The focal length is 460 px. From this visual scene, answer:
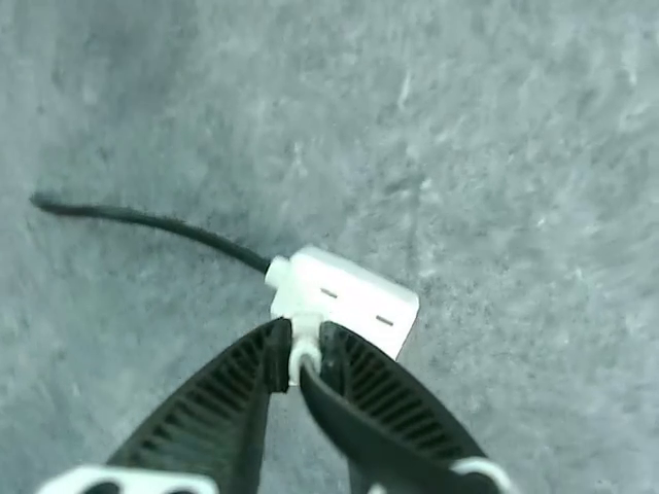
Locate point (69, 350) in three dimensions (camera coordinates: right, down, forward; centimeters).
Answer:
(-13.0, 4.9, 22.4)

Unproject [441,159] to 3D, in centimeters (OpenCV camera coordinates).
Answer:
(3.5, -3.1, 16.3)

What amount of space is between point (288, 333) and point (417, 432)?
0.156ft

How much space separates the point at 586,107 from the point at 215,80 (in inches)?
5.19

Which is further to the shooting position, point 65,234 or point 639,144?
point 65,234

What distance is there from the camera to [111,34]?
0.614 feet

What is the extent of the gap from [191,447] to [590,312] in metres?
0.138

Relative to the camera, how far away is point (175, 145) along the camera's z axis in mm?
189

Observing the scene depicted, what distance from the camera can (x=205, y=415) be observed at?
89 millimetres

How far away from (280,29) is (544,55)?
9.1cm

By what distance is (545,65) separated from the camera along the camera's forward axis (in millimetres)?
150

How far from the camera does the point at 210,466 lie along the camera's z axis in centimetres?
7.8

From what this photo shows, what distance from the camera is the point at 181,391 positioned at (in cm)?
9.4

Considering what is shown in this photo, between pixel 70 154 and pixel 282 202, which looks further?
pixel 70 154

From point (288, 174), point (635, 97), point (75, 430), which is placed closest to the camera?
point (635, 97)

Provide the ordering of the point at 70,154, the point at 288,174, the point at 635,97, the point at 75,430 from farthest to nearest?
the point at 75,430 > the point at 70,154 > the point at 288,174 > the point at 635,97

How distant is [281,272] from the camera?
172 millimetres

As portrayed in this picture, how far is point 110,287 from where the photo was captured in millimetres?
210

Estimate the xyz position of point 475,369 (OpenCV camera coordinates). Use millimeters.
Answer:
(51, 46, 175)

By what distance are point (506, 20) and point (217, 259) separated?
0.138 m

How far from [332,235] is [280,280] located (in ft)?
0.087

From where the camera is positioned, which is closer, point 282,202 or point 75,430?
point 282,202

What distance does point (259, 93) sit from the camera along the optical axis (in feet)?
0.577
